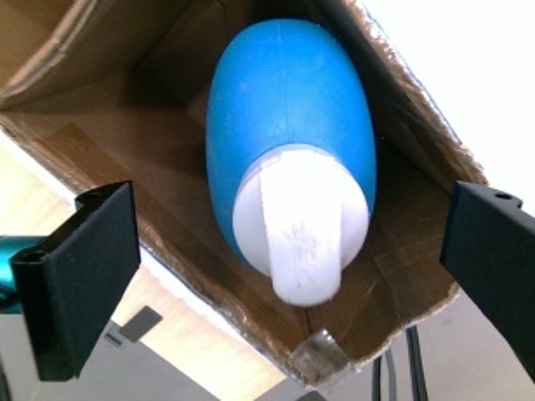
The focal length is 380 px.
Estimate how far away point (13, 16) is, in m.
0.16
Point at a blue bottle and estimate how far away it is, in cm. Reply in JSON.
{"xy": [290, 160], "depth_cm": 8.6}
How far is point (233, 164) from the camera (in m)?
0.11
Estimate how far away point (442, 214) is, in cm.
15.8
